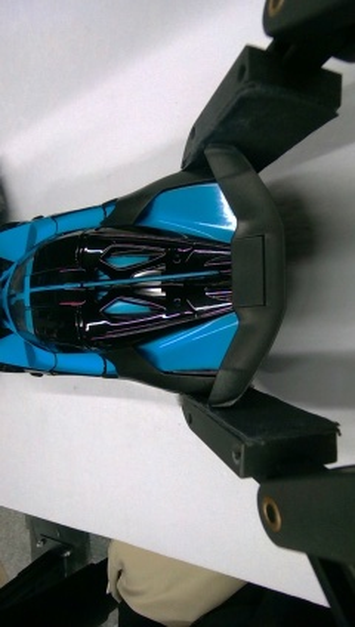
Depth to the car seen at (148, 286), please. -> Approx. 0.082 metres.
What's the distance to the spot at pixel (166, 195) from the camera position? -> Approx. 0.083 metres.
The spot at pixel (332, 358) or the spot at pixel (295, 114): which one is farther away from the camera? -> The spot at pixel (332, 358).
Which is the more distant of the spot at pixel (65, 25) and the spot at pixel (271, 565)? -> The spot at pixel (65, 25).
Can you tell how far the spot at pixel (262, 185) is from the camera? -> Approx. 0.069 metres.
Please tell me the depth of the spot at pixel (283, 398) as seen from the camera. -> Approx. 0.105 metres.
